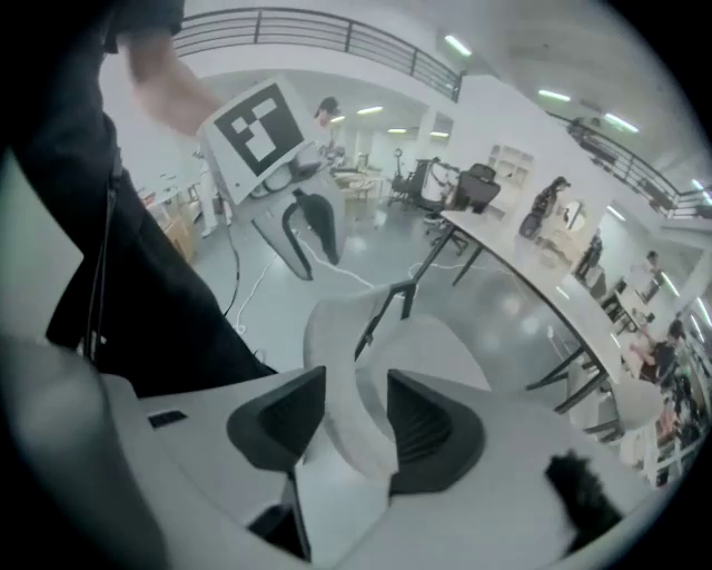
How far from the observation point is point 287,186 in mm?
144

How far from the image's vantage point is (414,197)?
3573 millimetres

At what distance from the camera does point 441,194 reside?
3.33 meters

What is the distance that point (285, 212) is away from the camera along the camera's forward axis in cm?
15.6

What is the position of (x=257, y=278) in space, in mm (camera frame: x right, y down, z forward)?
(-906, -58, 1373)

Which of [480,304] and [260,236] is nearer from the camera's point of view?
[480,304]

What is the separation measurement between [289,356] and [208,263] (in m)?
1.53

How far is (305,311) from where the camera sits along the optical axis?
120.6 cm

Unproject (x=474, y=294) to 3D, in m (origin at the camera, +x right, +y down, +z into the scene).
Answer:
(1.250, 0.098, 1.590)

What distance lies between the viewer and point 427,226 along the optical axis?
2782 mm

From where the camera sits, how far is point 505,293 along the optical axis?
1671 millimetres

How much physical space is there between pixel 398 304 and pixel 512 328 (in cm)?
121.7

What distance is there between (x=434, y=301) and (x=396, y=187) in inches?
111.96

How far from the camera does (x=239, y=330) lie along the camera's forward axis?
1.00 metres

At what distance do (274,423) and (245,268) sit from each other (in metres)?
1.78

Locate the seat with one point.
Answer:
[445,357]

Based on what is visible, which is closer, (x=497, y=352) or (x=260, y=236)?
(x=497, y=352)

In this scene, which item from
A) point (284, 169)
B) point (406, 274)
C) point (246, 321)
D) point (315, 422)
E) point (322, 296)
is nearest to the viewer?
point (315, 422)
